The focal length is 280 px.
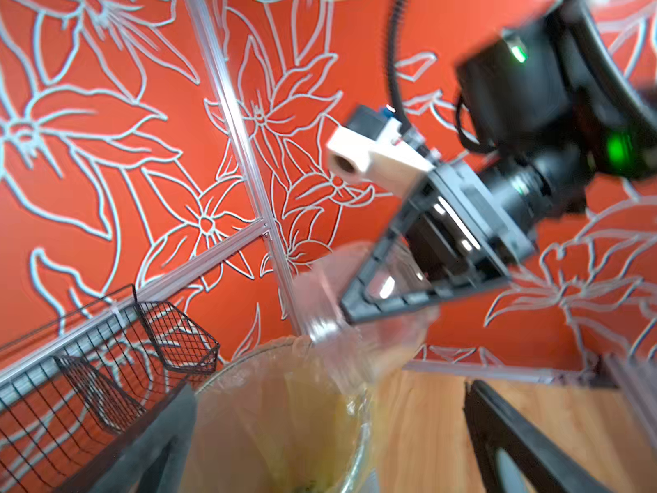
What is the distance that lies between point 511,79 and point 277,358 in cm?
41.6

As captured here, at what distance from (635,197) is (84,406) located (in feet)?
2.996

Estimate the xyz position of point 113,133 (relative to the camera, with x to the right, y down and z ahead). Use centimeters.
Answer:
(-36.5, -18.0, 46.3)

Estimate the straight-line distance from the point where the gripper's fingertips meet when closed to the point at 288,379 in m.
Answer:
0.366

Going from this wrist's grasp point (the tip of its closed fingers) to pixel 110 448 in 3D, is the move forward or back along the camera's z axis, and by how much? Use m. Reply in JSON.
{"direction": "back", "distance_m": 0.028}

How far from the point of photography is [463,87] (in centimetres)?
19.8

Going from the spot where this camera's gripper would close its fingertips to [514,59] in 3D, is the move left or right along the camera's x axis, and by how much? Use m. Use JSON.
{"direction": "right", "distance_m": 0.117}

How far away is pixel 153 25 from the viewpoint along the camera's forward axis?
21.27 inches

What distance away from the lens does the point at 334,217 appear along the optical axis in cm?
70.8

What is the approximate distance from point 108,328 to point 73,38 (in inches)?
16.67

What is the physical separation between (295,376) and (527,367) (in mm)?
578

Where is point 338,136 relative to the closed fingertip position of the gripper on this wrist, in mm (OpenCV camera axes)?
(8, -127, 113)

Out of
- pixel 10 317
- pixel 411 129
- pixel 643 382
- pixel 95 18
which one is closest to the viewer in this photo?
pixel 411 129

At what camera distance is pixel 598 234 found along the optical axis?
513 mm

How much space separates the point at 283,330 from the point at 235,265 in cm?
26.5

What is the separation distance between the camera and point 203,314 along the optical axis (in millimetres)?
590

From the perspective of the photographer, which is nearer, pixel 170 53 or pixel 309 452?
pixel 309 452

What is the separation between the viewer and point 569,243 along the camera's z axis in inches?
21.18

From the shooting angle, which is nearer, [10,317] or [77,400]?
[10,317]

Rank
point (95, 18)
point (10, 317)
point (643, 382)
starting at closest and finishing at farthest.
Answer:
point (10, 317) → point (95, 18) → point (643, 382)

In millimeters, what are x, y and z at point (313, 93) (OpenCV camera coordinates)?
(-34, -320, 608)

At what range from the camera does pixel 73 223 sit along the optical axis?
40.6cm

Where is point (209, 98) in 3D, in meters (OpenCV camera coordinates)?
(-0.288, -0.335, 0.657)

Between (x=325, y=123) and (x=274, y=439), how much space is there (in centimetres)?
58.2

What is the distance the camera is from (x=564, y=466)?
0.206ft

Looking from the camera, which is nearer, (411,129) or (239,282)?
(411,129)

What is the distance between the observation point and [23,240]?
1.171 feet
